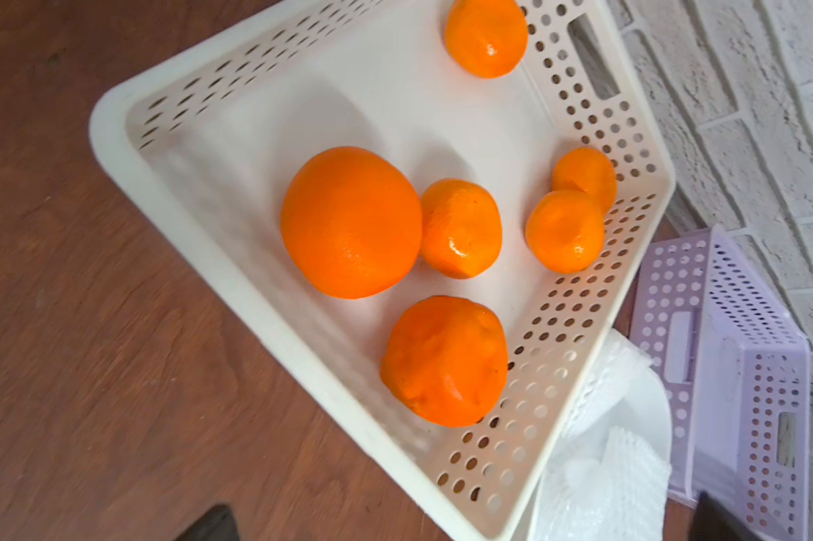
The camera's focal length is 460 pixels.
Set the gripper width for the orange seen at (352, 210): how wide is it?
(A) 21.5 centimeters (B) 12.3 centimeters (C) 7.0 centimeters
Answer: (C) 7.0 centimeters
Nearer to camera: the purple basket seen at (725, 343), or the orange seen at (352, 210)?
(A) the orange (B) the purple basket
Answer: (A) the orange
If I drew a straight line from the purple basket seen at (725, 343) to the orange seen at (352, 210), how long would it be?
(A) 11.1 centimeters (B) 34.4 centimeters (C) 60.4 centimeters (D) 19.6 centimeters
Answer: (C) 60.4 centimeters
